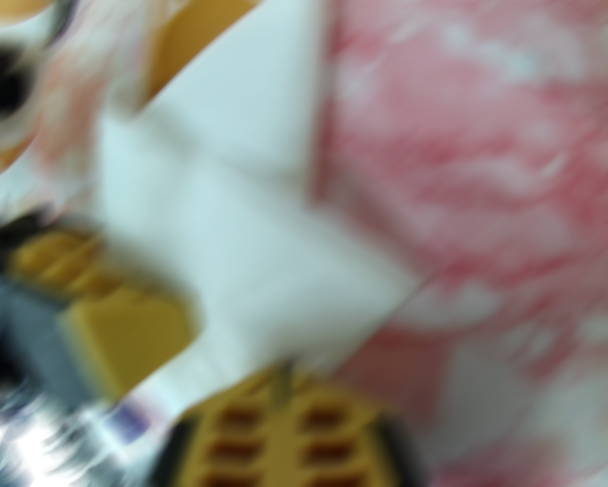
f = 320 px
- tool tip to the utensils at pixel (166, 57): 10.8 cm
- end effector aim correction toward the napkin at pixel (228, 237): 1.7 cm left / 4.7 cm up
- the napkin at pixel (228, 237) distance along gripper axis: 1.2 cm
